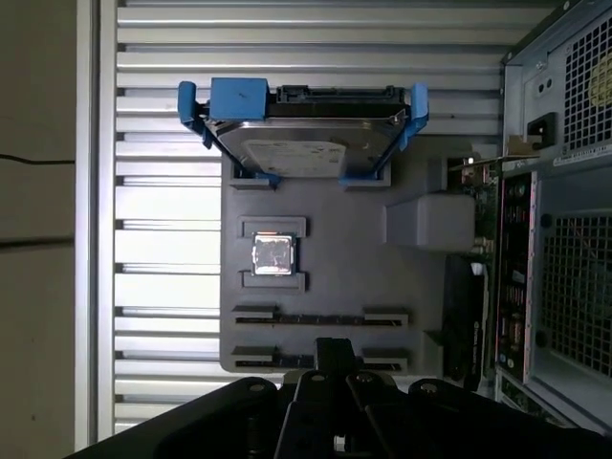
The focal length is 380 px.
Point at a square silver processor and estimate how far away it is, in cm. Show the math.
Location: (273, 252)
Edges: (251, 254), (294, 254)
Size in the image = 294 - 251 = 43 px
Actual size ≈ 3.5 cm
Distance from the camera = focal length * actual size / size in the image = 380 * 3.5 / 43 = 30.9 cm
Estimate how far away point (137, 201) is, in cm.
33.6
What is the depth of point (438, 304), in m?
0.33
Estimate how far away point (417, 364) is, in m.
0.33
